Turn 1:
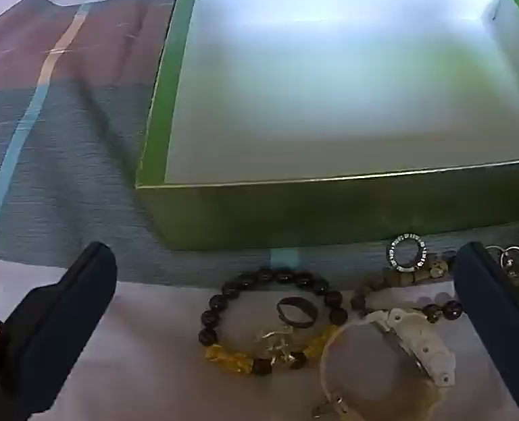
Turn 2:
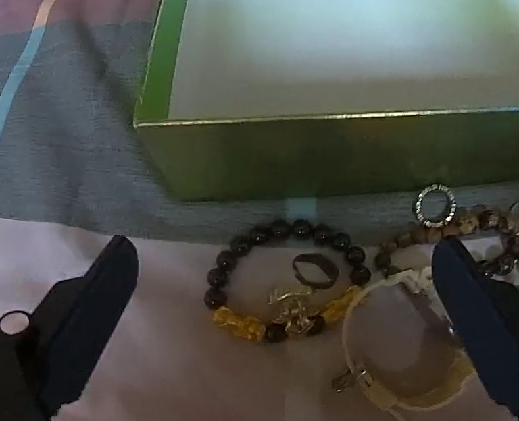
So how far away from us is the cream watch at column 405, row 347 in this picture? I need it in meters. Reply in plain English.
0.178 meters from the camera.

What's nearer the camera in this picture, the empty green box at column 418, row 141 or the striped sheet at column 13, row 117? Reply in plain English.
Going with the empty green box.

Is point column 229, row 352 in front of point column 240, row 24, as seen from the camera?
yep

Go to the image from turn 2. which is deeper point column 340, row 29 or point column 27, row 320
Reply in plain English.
Point column 340, row 29, by depth.

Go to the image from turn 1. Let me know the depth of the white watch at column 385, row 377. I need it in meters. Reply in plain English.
Depth: 0.196 meters.

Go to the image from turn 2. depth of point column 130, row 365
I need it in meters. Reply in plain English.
Point column 130, row 365 sits about 0.184 meters away.

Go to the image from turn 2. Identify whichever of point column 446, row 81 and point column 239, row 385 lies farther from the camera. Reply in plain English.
My answer is point column 446, row 81.

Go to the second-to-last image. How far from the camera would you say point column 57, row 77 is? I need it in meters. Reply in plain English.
About 0.313 meters from the camera.

